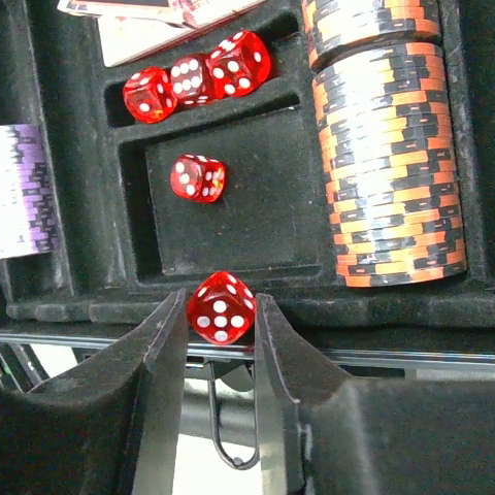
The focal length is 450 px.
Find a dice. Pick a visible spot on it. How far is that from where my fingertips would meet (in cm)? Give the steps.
Where the fingertips would meet: pixel (221, 301), depth ≈ 14.9 cm
Dice: pixel (220, 311), depth ≈ 14.2 cm
Ahead = object depth - fingertip depth = 14.2 - 14.9 = -0.7 cm
Right of the fingertips ≈ 0.0 cm
Down from the fingertips ≈ 0.2 cm
Straight-line distance = sqrt(ahead^2 + right^2 + down^2) = sqrt((-0.7)^2 + 0.0^2 + 0.2^2) = 0.7 cm
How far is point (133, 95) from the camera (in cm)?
19.2
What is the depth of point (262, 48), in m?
0.170
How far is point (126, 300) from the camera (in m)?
0.203
